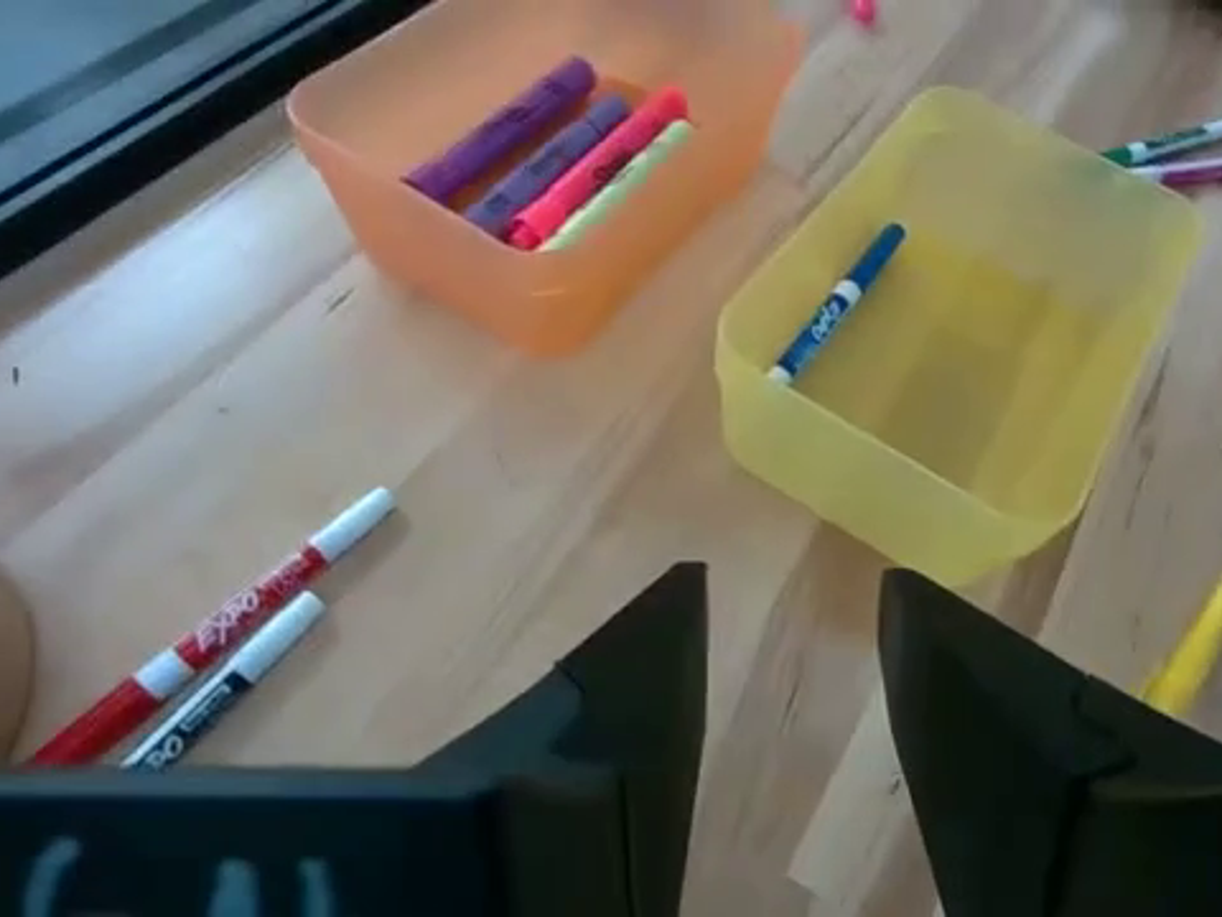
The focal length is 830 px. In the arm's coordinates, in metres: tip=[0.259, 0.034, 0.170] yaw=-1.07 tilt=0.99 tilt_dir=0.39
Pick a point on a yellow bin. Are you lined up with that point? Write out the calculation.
Yellow bin: pixel (1032, 436)
Going straight down, the gripper lands at: (679, 860)
Gap right in the picture ~ 0.138 m
Gap up in the picture ~ 0.160 m
Picture right, in the arm's axes = (cos(yaw), sin(yaw)) = (cos(-1.07), sin(-1.07)) = (0.480, -0.877)
Picture up, in the arm's axes = (-sin(yaw), cos(yaw)) = (0.877, 0.480)
Move = gap right * picture right + gap up * picture up = 0.138 * (0.480, -0.877) + 0.160 * (0.877, 0.480) = (0.207, -0.044) m
Goal = tip + move = (0.259, 0.034) + (0.207, -0.044) = (0.466, -0.010) m
Length of the move = sqrt(0.207**2 + (-0.044)**2) = 0.212 m
Lined up (within 0.02 m)? 0.212 >= 0.02, so no
